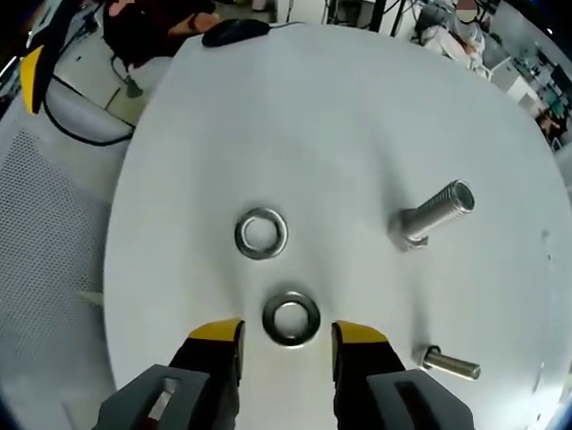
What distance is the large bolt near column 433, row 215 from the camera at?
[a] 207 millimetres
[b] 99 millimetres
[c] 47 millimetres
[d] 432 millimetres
[b]
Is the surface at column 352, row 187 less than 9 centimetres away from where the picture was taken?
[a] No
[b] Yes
[a]
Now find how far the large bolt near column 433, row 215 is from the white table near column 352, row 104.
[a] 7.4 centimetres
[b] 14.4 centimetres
[b]
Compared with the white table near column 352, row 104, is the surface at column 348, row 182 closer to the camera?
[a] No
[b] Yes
[b]
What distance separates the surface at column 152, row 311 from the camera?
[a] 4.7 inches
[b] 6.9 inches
[a]
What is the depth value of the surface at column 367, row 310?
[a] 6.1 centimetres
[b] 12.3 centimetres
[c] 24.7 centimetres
[b]
